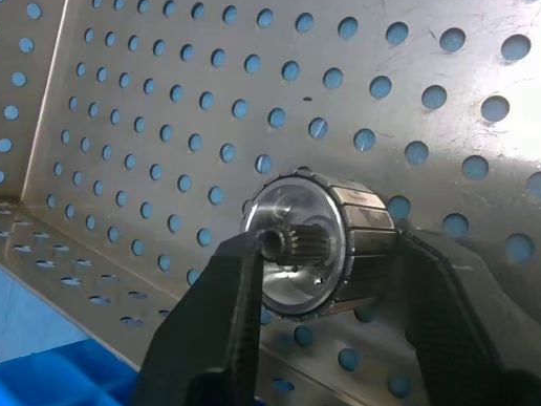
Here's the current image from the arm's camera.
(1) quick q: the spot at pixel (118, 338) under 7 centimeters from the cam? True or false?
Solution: false
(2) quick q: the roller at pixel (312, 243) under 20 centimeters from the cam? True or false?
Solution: true
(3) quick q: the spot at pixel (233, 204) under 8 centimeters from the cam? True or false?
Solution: false
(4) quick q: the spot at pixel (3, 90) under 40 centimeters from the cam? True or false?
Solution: true
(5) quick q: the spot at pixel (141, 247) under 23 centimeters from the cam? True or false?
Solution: true
